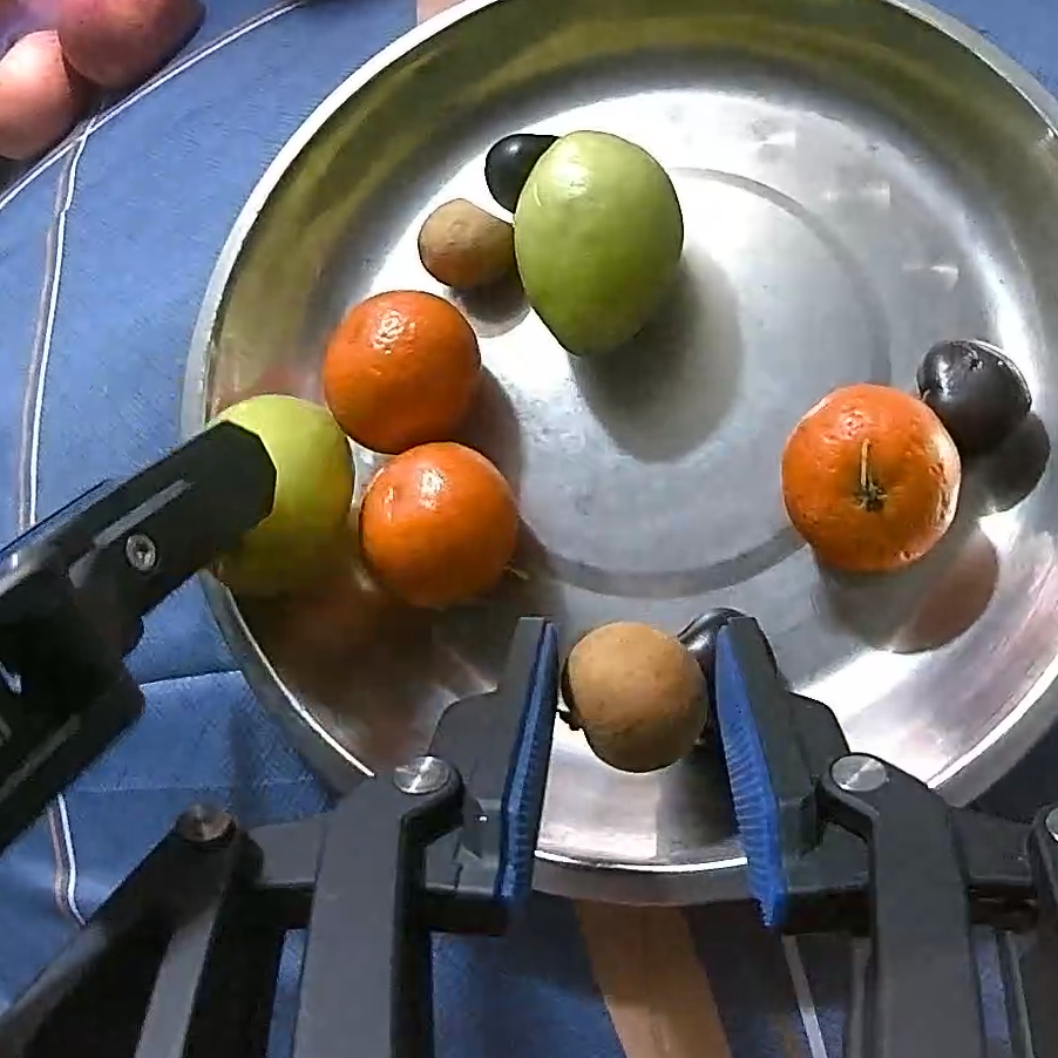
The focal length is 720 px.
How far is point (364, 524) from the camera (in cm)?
14.5
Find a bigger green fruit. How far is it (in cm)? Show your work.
Position in the image: (597, 212)
Opposite edges: (515, 242), (682, 242)
Apparent span = 682 - 515 = 167 px
True span ≈ 3.6 cm
Distance from the camera = focal length * true span / apparent span = 720 * 3.6 / 167 = 15.5 cm
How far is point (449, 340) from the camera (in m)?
0.154
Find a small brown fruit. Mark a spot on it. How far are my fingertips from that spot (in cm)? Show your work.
Where the fingertips would meet: at (636, 653), depth ≈ 12.9 cm
Small brown fruit: at (636, 689), depth ≈ 11.1 cm
Forward = object depth - fingertip depth = 11.1 - 12.9 = -1.8 cm
Right of the fingertips ≈ 0.0 cm
Down from the fingertips ≈ 0.1 cm
Straight-line distance = sqrt(forward^2 + right^2 + down^2) = sqrt((-1.8)^2 + 0.0^2 + 0.1^2) = 1.8 cm
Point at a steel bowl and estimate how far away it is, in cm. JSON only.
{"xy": [883, 187], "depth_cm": 17.0}
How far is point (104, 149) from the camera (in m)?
0.246
